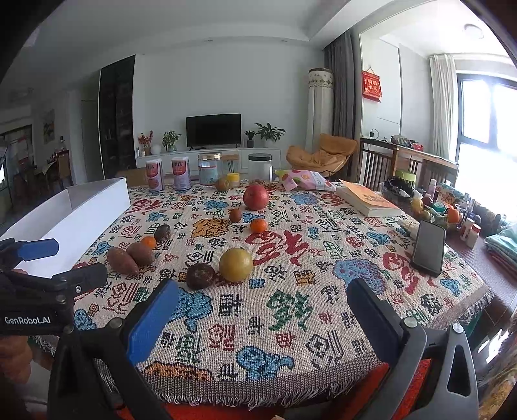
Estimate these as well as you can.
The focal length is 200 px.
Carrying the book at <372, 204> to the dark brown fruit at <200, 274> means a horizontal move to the left in the frame.
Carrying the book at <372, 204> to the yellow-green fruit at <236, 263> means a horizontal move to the left in the frame.
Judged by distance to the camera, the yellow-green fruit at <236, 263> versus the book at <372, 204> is closer.
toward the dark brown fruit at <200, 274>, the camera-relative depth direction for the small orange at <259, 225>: closer
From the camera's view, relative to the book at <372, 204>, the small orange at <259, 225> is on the left.
